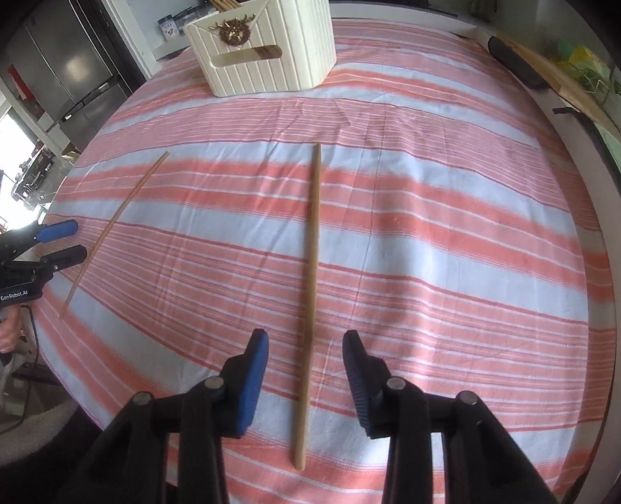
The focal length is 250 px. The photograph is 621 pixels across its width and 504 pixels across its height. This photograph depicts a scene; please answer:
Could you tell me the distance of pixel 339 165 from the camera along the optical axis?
185 mm

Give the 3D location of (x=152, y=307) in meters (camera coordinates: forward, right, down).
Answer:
(0.153, -0.116, 0.039)

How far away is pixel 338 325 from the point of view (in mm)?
134

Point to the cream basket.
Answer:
(264,55)

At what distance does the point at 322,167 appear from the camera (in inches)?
7.30

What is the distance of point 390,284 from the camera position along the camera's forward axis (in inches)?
5.42

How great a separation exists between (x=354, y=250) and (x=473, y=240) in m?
0.085

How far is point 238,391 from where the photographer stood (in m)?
0.070

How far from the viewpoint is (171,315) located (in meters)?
0.148

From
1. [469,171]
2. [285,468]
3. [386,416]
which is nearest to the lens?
[386,416]

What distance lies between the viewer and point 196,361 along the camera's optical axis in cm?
13.2

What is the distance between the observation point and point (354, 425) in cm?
10.5

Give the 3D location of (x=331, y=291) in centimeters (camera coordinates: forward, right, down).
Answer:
(14.3, 1.2, 2.3)

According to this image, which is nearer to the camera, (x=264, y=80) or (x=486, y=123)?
(x=486, y=123)

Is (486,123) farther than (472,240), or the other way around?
(486,123)

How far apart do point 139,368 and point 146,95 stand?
0.534 m

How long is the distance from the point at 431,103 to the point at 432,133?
6.0cm

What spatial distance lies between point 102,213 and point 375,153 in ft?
0.984
